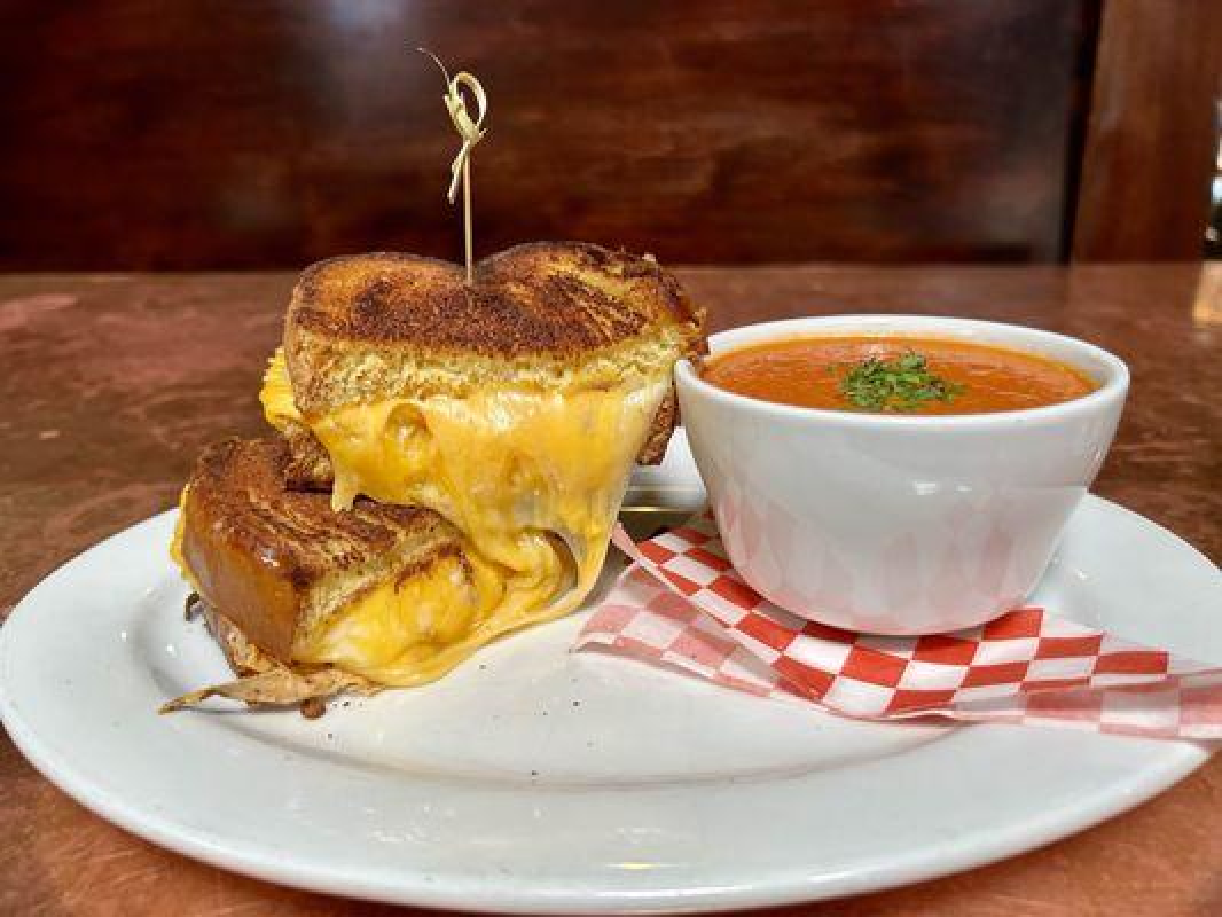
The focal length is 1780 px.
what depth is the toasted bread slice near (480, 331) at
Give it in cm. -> 44.7 cm
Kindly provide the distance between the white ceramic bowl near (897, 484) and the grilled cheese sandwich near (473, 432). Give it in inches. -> 4.2 in
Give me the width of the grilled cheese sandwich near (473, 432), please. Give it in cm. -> 12.3 cm
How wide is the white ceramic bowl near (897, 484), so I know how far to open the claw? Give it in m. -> 0.090 m
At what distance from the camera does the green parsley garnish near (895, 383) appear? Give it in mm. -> 433 mm
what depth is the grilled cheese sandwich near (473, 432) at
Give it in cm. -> 44.0 cm
